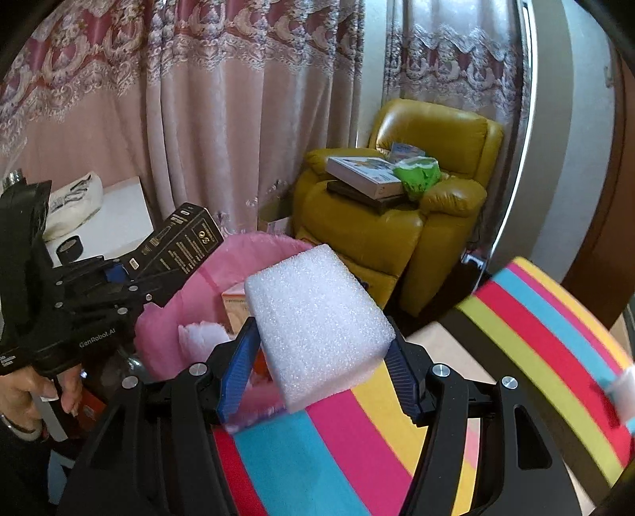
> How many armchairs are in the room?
There is one armchair.
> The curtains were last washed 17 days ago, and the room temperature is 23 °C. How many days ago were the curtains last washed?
17 days ago.
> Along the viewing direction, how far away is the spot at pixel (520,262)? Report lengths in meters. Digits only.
0.357
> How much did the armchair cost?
I can't tell from the photo.
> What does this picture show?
A gripper holds a white foam block above colourful striped surfaces, with another black device held by a person at the left, and a mustard-yellow armchair and pink curtains behind.
